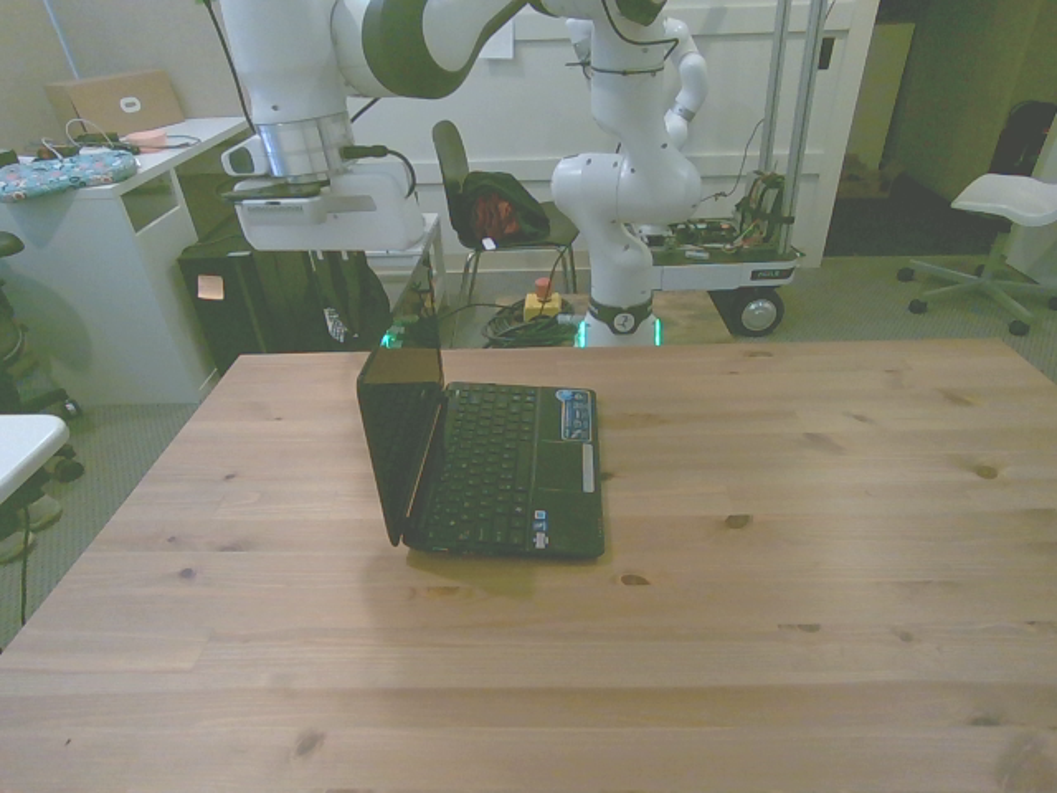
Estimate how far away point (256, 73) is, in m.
0.557
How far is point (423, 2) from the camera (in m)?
0.537
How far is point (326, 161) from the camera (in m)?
0.599
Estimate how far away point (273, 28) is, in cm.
53.9
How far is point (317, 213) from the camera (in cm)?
64.0
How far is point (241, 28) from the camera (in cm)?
54.0
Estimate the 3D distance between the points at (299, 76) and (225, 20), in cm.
7.1
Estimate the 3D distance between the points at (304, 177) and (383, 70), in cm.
12.5
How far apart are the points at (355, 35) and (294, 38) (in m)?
0.052
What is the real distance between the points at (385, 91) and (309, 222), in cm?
14.6
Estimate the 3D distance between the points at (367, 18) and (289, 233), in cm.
22.0
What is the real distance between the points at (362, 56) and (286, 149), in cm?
10.6
